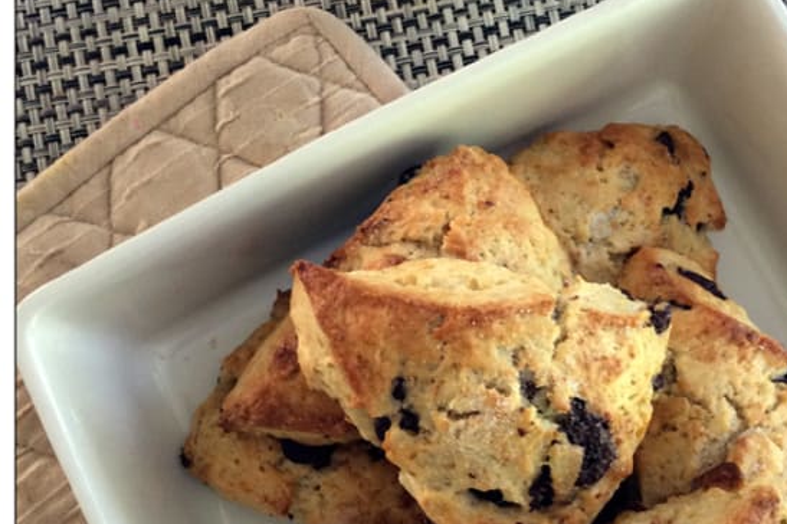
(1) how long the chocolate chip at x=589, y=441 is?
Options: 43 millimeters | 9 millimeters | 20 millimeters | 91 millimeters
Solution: 20 millimeters
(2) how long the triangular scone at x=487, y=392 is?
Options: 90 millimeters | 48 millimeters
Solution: 90 millimeters
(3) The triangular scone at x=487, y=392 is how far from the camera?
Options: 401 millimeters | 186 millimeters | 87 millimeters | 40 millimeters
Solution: 401 millimeters
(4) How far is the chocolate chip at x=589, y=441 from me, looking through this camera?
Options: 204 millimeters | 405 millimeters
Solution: 405 millimeters
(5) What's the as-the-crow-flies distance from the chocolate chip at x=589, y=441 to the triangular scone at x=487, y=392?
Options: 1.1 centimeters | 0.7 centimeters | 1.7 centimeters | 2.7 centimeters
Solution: 2.7 centimeters
